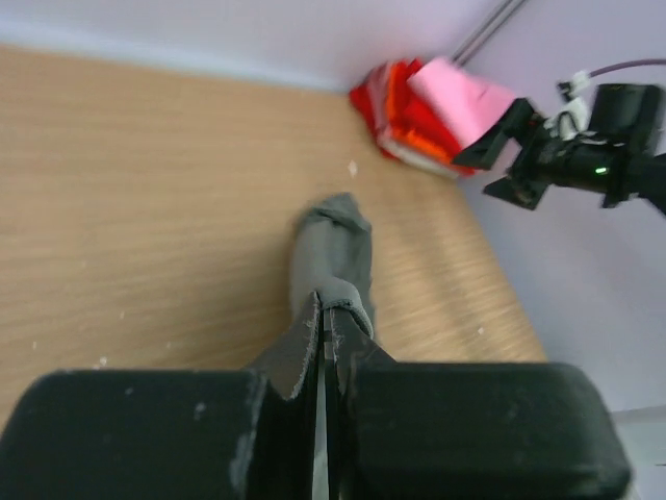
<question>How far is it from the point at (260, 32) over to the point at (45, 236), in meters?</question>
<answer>0.462 meters</answer>
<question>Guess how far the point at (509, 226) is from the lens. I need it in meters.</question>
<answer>0.892 meters</answer>
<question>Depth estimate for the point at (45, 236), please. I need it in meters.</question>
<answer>0.438 meters</answer>
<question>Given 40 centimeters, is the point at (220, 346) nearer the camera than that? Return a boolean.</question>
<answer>false</answer>
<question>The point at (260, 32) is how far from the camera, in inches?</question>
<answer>26.5 inches</answer>
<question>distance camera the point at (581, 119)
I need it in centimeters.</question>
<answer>49.7 centimeters</answer>
